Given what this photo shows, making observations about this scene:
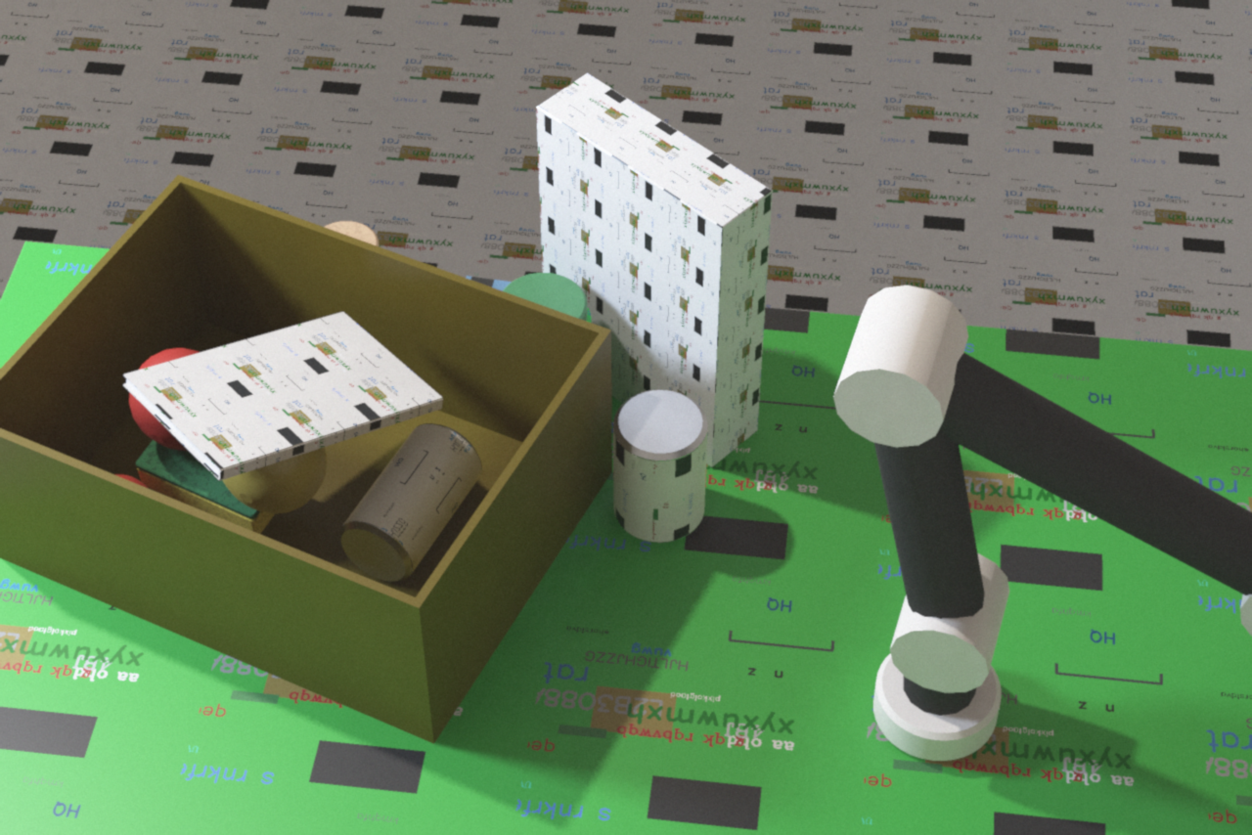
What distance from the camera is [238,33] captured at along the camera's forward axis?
3723 mm

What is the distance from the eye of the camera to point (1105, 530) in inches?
75.02

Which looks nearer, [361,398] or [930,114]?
[361,398]

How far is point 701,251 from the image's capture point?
178.0 cm

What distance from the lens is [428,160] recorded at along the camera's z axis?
3525 millimetres

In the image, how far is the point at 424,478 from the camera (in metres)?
1.855

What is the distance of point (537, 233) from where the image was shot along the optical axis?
3.422m

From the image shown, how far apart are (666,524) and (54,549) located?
48.1cm

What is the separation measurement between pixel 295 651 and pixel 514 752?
7.13 inches

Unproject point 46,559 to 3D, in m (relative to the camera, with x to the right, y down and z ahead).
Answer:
(-0.457, 0.112, 1.852)

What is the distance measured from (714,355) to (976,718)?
34.9 centimetres

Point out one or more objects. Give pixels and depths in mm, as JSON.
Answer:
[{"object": "can", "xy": [411, 503], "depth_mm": 1840}, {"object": "box", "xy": [658, 252], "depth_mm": 1824}]

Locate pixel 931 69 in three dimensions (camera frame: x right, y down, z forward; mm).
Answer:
(477, -543, 3664)

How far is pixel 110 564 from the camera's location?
1808 millimetres

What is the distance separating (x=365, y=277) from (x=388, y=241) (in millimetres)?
1518

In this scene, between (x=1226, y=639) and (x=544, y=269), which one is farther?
(x=544, y=269)

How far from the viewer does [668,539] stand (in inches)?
74.40

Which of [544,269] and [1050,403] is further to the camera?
[544,269]
